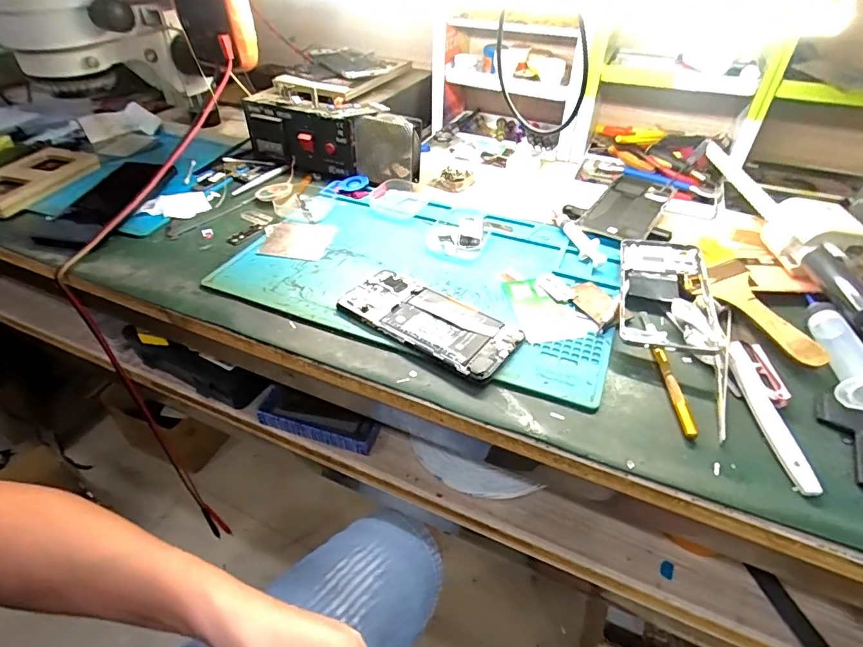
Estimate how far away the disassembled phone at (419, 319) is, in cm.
41.7
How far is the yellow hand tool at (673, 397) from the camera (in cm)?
36.1
